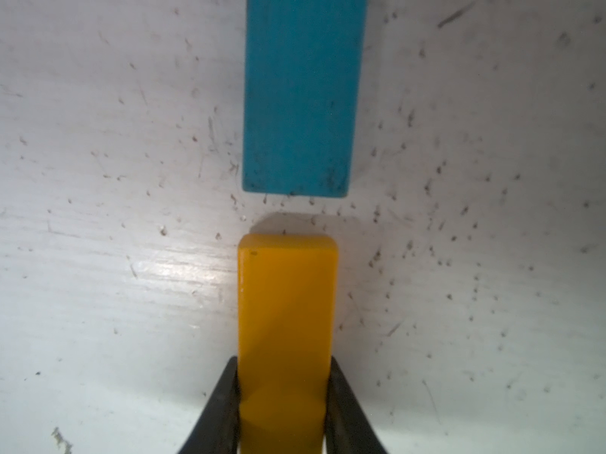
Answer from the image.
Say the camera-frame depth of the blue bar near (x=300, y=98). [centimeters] I'd say 6.5 centimetres.
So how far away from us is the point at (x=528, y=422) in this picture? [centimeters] Roughly 10.7 centimetres.
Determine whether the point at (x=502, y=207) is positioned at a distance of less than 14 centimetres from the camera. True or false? True
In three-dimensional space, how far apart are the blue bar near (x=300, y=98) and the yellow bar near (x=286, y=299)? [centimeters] The distance is about 5.1 centimetres.
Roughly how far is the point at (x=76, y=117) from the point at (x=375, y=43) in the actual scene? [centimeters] About 9.6 centimetres apart.
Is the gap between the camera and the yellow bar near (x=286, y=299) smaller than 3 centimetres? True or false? False
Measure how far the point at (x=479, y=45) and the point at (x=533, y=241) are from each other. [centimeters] 6.1 centimetres or so.
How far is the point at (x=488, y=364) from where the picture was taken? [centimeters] Roughly 10.1 centimetres.
